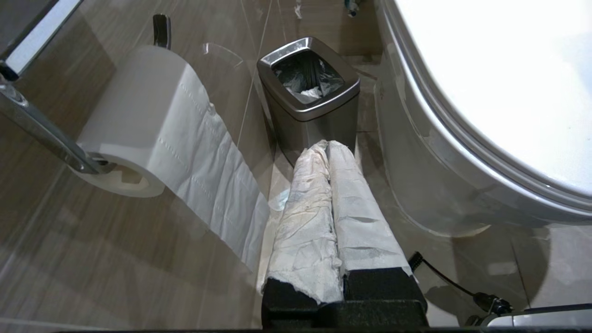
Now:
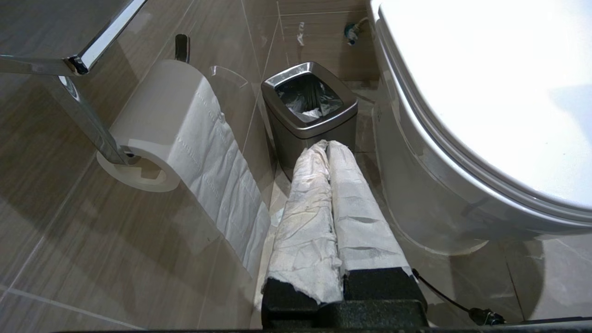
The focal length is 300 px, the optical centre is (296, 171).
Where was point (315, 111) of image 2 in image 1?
[315, 90]
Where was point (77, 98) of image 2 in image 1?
[23, 102]
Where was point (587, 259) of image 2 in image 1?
out of view
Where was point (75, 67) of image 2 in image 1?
[1, 73]
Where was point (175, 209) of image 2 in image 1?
[168, 205]
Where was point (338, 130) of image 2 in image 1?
[340, 111]
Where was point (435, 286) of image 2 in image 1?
[439, 269]
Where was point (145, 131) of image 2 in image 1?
[120, 133]
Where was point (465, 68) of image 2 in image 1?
[479, 43]
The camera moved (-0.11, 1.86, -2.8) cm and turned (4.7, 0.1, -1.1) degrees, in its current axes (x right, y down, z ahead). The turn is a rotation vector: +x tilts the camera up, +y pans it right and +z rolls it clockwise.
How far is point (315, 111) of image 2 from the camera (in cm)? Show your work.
Match in image 1: (315, 90)
Lens distortion: small
Corrected for the turn = (315, 90) rotated by (-4.7, -0.1, 1.1) degrees = (315, 116)
Parallax in y = 116 - 111 = 5 px, too small to triangulate
Depth ≈ 86.2 cm
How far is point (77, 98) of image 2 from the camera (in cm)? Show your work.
Match in image 1: (23, 102)
Lens distortion: small
Corrected for the turn = (23, 102) rotated by (-4.7, -0.1, 1.1) degrees = (28, 122)
Parallax in x = 28 - 77 = -49 px
Pixels from centre = 28 - 296 = -268 px
Depth = (focal length · move right - pixels from centre · move ahead) / parallax = (300 · (-0.11) - (-268) · (-2.8)) / (-49) = (-33 - 750.4) / (-49) = -783.4 / (-49) = 16.0 cm
